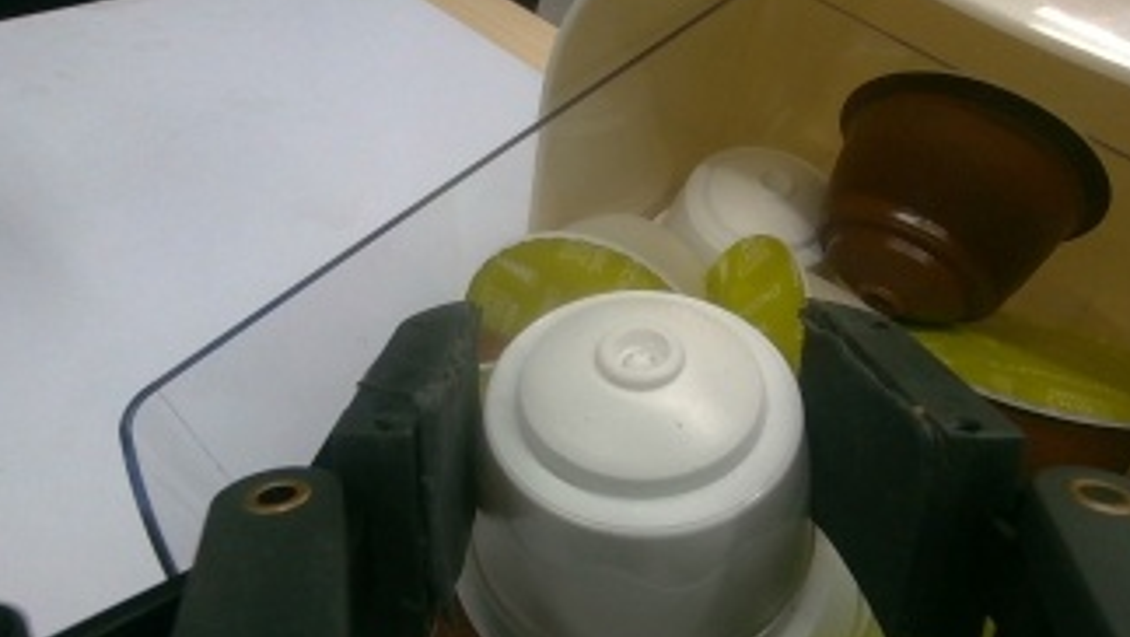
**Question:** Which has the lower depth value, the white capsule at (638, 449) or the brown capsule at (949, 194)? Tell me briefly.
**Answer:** The white capsule.

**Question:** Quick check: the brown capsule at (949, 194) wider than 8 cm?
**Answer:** No.

